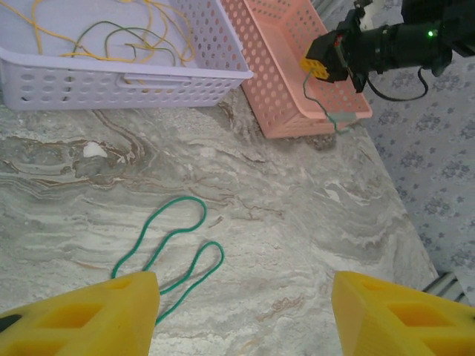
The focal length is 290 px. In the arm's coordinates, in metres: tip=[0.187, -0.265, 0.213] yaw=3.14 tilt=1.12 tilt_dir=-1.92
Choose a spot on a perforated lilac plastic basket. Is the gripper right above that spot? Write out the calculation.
Perforated lilac plastic basket: at (47, 81)
Where the gripper would land: (103, 330)
Error right in the picture ~ -0.098 m
Error up in the picture ~ 0.168 m
Picture right, in the arm's axes = (cos(yaw), sin(yaw)) = (cos(3.14), sin(3.14)) = (-1.000, 0.002)
Picture up, in the arm's axes = (-sin(yaw), cos(yaw)) = (-0.002, -1.000)
Move = error right * picture right + error up * picture up = -0.098 * (-1.000, 0.002) + 0.168 * (-0.002, -1.000) = (0.098, -0.168) m
Goal = tip + move = (0.187, -0.265) + (0.098, -0.168) = (0.285, -0.433) m
Length of the move = sqrt(0.098**2 + (-0.168)**2) = 0.194 m
Lined up (within 0.02 m)? 0.194 >= 0.02, so no
